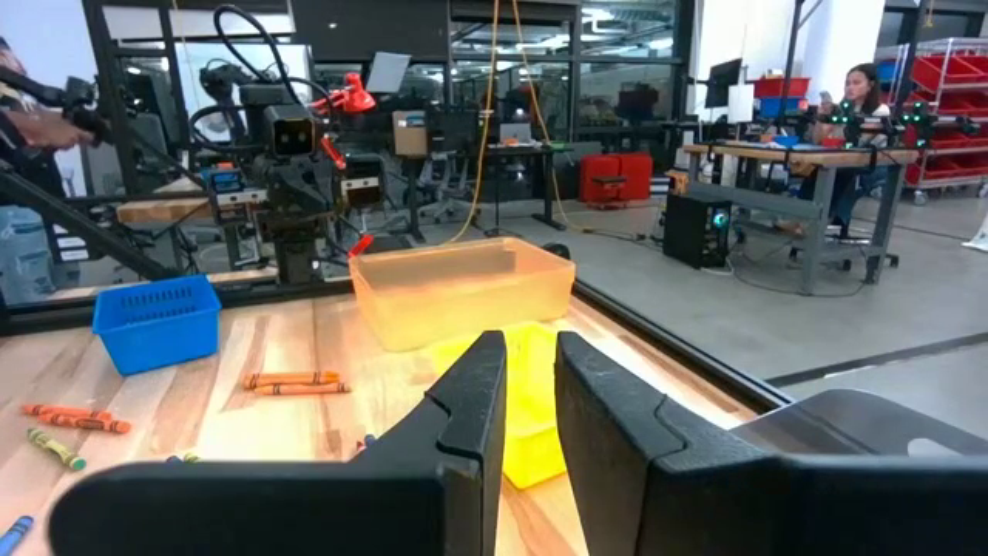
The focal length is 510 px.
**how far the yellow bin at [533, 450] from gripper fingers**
Approximately 244 mm

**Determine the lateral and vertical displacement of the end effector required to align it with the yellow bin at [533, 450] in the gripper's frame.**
18 mm right, 169 mm down

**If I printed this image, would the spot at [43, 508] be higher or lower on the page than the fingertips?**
Lower

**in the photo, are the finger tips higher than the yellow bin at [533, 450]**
Yes

